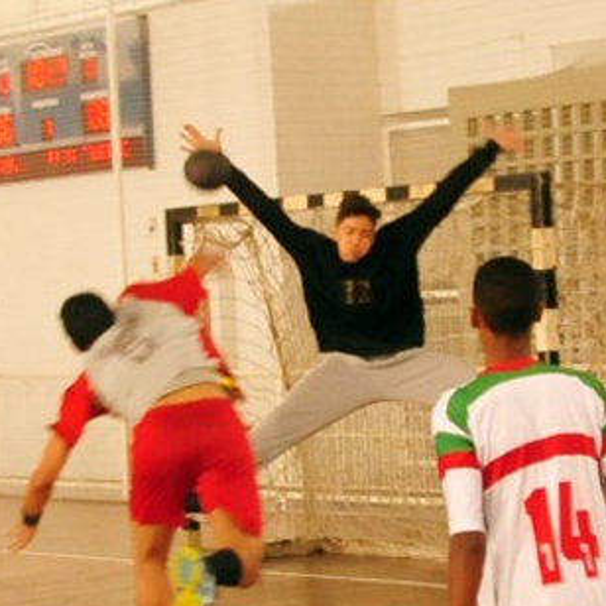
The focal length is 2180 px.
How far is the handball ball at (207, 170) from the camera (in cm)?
907.8
